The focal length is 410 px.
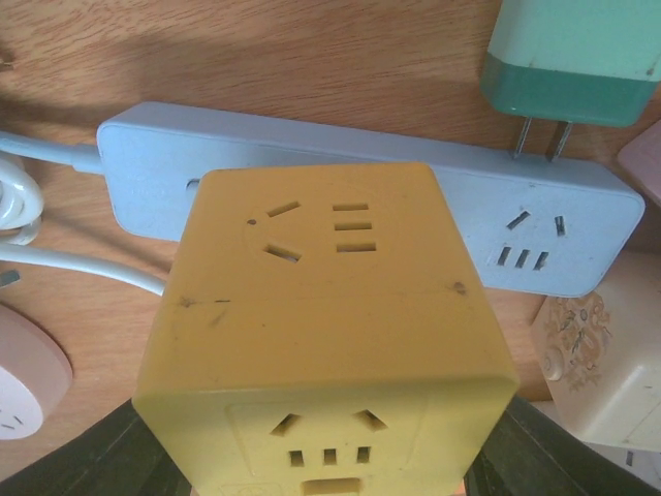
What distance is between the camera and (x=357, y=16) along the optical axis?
0.125 m

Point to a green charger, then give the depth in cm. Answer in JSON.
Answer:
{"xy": [567, 63], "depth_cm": 10.3}

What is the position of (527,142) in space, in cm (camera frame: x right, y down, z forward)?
(6.9, -3.6, 14.0)

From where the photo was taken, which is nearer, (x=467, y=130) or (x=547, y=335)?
(x=467, y=130)

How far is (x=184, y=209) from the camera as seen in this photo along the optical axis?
0.140m

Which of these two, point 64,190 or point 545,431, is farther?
point 64,190

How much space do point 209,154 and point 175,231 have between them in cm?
3.5

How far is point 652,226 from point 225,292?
167mm

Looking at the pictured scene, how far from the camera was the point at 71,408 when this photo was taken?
10.87 inches

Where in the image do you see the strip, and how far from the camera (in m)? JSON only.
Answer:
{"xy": [558, 223], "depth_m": 0.129}

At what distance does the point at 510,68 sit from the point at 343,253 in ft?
0.242

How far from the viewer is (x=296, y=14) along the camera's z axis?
126 millimetres

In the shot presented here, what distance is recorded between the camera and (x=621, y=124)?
0.364 ft

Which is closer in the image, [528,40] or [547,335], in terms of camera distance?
[528,40]

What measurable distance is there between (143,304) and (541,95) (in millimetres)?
196

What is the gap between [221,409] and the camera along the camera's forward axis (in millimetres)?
60

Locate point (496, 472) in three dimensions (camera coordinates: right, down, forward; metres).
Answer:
(0.031, 0.041, 0.073)

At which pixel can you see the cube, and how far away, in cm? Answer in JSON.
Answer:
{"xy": [332, 331], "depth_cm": 6.3}

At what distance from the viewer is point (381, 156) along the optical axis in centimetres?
12.4

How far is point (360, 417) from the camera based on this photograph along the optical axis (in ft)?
0.211
